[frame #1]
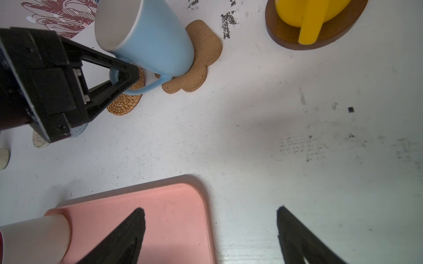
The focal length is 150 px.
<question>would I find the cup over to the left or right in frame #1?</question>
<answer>right</answer>
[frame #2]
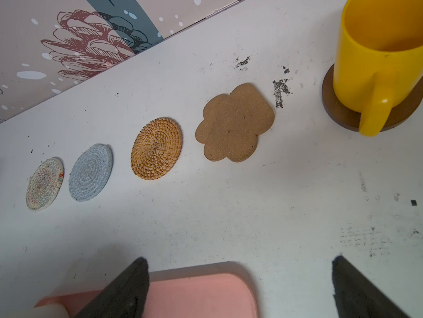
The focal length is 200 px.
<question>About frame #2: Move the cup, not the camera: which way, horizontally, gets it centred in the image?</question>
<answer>left</answer>
